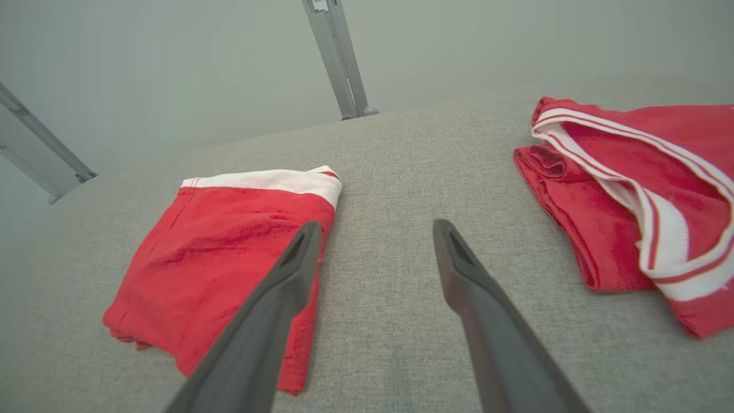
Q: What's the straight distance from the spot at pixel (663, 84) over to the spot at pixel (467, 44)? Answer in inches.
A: About 12.9 inches.
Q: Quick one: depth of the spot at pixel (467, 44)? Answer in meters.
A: About 0.533 meters.
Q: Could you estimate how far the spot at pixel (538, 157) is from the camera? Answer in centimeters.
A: About 22.9 centimeters.
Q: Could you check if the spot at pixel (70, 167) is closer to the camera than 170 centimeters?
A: Yes.
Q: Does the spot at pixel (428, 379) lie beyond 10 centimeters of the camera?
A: Yes.
